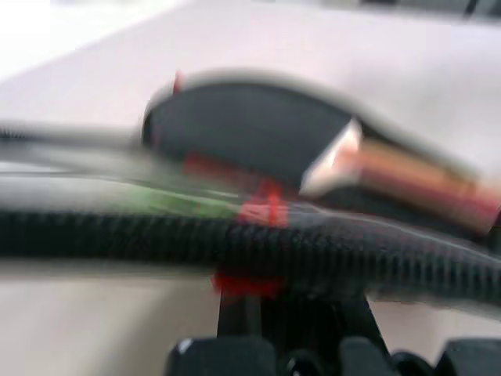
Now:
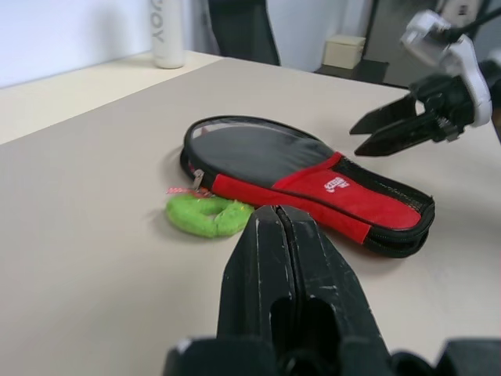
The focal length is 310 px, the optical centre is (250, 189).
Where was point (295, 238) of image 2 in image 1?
on the gripper
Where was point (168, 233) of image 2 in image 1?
hidden
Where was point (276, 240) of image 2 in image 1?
on the gripper
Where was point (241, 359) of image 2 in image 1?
on the gripper
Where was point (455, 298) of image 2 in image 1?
out of view
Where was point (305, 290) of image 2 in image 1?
on the gripper
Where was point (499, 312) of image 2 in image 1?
out of view
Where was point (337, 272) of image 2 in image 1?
on the gripper
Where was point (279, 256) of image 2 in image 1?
on the gripper
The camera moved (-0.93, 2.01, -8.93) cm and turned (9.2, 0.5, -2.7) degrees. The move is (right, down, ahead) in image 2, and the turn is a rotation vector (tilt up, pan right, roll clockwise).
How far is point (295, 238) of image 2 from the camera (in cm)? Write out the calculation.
In image 1: it moves with the camera, so can't triangulate
Estimated depth ~ 7.2 cm
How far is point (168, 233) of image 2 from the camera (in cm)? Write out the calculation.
In image 1: hidden, so can't triangulate
Estimated depth ~ 27.2 cm
